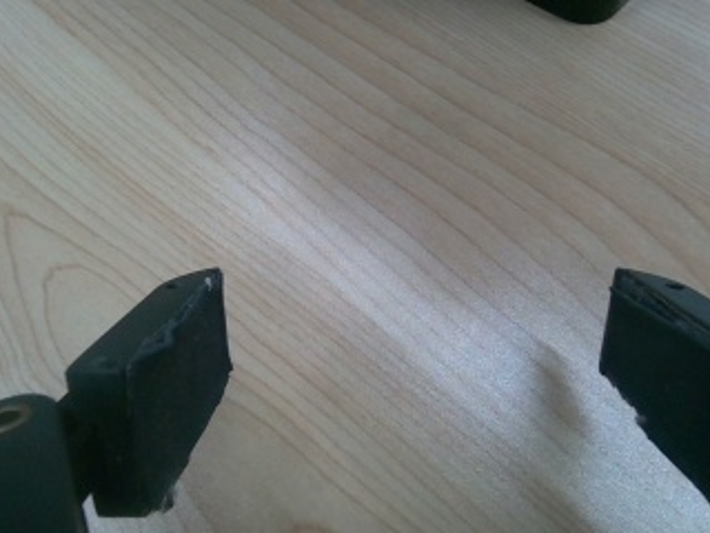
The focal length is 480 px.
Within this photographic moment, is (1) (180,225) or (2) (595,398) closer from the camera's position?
(2) (595,398)

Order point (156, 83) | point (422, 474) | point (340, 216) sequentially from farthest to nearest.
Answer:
point (156, 83) → point (340, 216) → point (422, 474)

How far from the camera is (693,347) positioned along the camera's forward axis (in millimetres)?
68

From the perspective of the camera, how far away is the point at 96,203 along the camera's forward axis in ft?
0.493

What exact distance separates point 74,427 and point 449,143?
0.121 metres

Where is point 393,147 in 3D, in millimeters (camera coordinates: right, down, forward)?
(12, -37, 148)

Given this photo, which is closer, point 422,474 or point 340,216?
point 422,474

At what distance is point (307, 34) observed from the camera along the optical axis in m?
0.173

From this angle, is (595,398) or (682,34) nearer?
(595,398)

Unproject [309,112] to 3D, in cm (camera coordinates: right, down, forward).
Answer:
(-1.5, -5.0, 15.8)

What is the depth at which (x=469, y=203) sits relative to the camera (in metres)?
0.138

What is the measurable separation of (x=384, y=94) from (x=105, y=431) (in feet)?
0.424

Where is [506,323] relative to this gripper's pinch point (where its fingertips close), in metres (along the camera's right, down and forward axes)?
(0.026, 0.008, 0.010)

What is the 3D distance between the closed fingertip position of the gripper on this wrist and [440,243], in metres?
0.027

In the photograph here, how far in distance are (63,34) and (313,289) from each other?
0.147 m

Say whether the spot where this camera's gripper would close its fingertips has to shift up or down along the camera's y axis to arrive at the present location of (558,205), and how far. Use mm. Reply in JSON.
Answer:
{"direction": "up", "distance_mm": 24}

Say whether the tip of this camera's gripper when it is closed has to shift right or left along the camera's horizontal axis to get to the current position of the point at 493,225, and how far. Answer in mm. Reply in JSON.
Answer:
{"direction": "right", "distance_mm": 26}

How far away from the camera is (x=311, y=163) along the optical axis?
14.9cm

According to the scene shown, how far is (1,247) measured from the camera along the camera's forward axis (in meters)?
0.147

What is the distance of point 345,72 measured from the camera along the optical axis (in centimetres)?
16.3

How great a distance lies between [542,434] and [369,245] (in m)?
0.065

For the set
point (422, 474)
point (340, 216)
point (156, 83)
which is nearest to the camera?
point (422, 474)

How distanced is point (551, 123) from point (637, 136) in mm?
26

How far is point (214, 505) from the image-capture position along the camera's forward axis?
11.2cm

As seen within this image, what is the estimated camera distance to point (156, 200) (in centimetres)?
14.9

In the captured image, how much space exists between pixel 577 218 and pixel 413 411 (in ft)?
0.230

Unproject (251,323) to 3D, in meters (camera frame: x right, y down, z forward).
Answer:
(-0.027, 0.015, 0.129)
